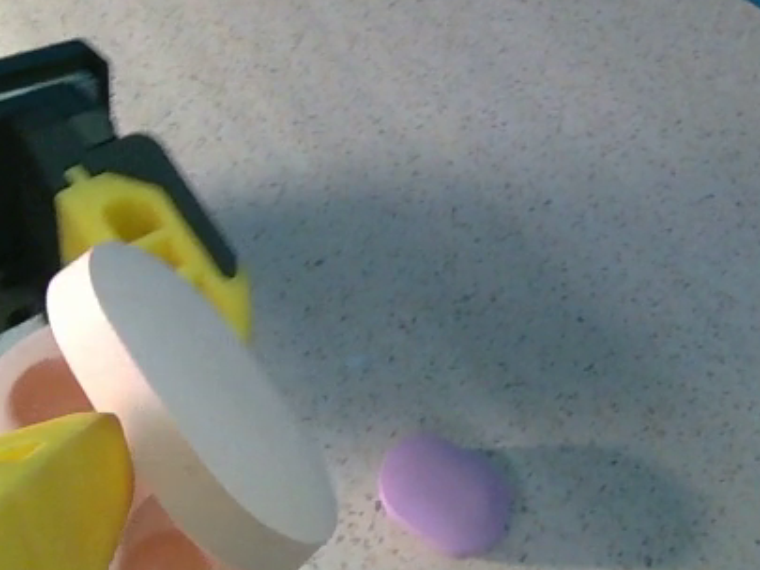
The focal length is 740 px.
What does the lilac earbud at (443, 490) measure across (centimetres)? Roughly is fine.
4 centimetres
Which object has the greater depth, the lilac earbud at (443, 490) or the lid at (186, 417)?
The lilac earbud
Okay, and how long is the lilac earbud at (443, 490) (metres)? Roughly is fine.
0.06 metres
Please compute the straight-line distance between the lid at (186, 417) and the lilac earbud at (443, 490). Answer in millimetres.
242 millimetres
